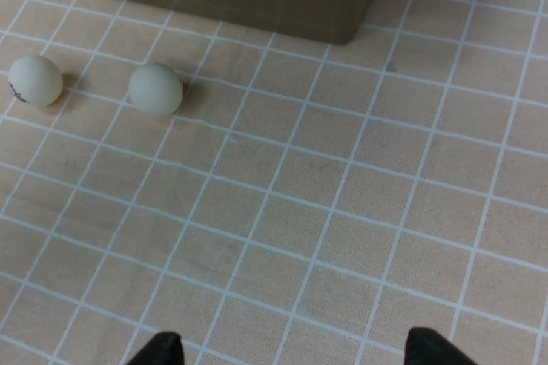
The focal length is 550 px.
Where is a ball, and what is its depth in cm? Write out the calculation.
Position in the image: (34, 73)
Edge pixels: (30, 103), (42, 55)
Size in the image = √((42 − 30)² + (103 − 55)²) = 49 px
True size ≈ 3.8 cm
Depth = focal length × true size ÷ size in the image = 550 × 3.8 ÷ 49 = 42.7 cm
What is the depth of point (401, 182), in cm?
37.5
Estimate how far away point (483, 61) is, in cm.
40.0
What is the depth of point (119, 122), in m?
0.43
